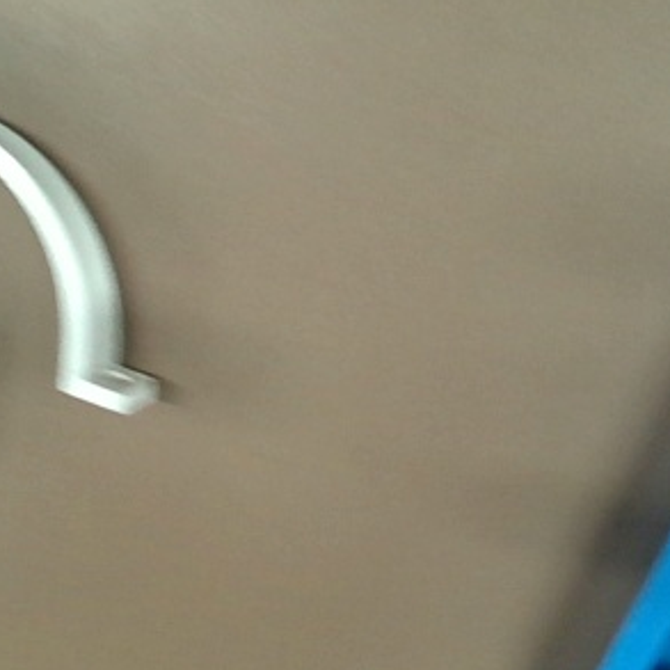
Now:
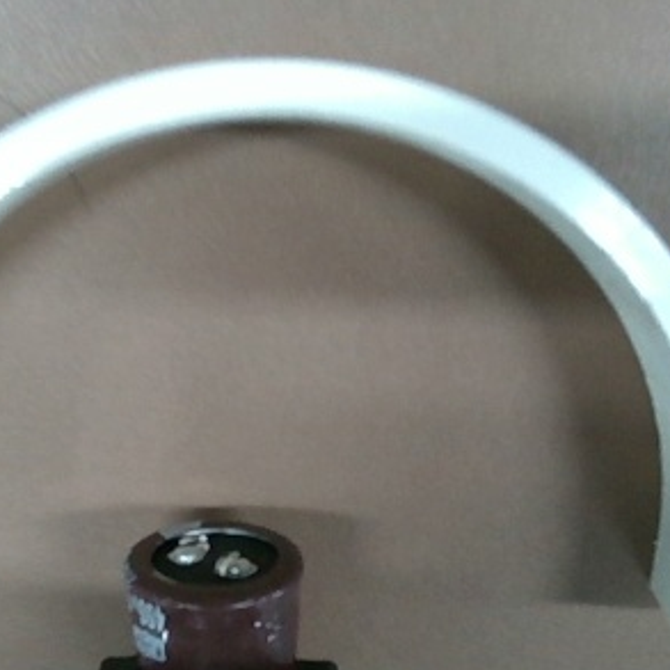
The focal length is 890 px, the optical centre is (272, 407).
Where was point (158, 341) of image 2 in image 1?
out of view
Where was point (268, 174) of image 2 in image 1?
out of view
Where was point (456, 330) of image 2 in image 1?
[8, 224]
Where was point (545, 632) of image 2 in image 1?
[53, 388]
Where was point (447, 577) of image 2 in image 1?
[7, 348]
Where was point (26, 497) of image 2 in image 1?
out of view
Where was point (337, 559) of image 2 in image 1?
out of view
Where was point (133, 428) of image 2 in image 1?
out of view
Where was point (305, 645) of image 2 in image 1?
out of view
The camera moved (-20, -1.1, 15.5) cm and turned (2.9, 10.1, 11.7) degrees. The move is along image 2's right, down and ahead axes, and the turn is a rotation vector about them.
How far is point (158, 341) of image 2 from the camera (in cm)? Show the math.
Same point in image 1: out of view, so can't triangulate
Depth by eye ≈ 15.9 cm
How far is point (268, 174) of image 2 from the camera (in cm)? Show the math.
Same point in image 1: out of view, so can't triangulate
Depth by eye ≈ 15.1 cm
